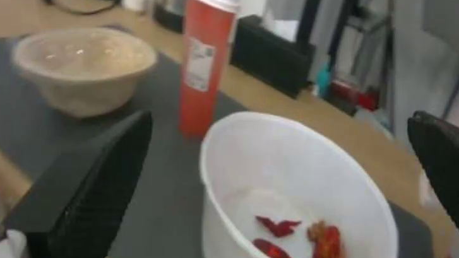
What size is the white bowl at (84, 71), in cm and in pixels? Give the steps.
Physical span ≈ 13.9 cm
Edge pixels: (83, 28), (87, 116)
Apparent span = √((87 - 83)² + (116 - 28)²) = 88 px
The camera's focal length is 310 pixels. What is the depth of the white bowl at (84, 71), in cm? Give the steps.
Distance from the camera = focal length × physical span / apparent span = 310 × 13.9 / 88 = 49.0 cm
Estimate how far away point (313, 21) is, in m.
0.984
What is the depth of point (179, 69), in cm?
71.5
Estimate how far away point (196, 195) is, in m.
0.431
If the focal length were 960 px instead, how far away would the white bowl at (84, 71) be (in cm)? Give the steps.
Distance from the camera = focal length × physical span / apparent span = 960 × 13.9 / 88 = 151.6 cm
